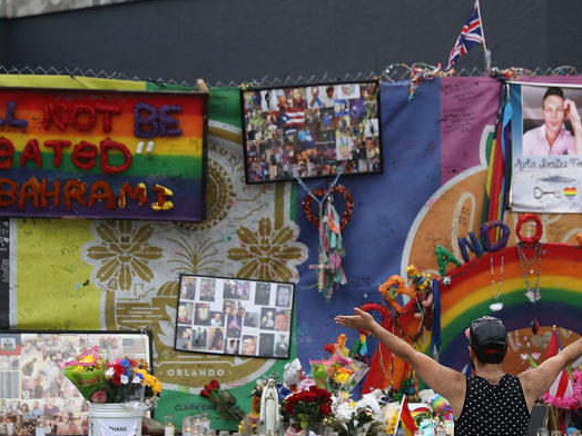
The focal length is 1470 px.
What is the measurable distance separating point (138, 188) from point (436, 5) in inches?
247

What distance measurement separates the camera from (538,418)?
9962 millimetres

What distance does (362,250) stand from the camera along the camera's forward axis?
488 inches

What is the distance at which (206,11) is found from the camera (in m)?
19.8

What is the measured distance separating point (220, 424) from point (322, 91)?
9.55 feet

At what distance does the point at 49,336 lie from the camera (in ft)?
40.6

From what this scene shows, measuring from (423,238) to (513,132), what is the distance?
1163mm

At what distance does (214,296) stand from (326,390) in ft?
5.69

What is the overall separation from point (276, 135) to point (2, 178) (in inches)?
90.6

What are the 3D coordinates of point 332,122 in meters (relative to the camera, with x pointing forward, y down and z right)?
(12.33, -0.80, 0.35)

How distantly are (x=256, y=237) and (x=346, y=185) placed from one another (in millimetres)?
885

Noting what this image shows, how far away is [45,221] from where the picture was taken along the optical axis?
12420 millimetres

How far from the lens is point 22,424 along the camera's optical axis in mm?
12252

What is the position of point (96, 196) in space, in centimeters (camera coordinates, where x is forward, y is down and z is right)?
(1235, -18, -162)

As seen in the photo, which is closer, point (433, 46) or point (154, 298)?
point (154, 298)

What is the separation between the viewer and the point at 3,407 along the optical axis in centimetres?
1226

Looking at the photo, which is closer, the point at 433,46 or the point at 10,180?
the point at 10,180

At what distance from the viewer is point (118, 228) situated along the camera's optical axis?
492 inches

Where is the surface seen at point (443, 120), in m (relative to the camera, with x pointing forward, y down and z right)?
(12.33, -0.82, 1.29)

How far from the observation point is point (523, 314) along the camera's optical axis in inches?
477

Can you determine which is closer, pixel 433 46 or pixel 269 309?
pixel 269 309
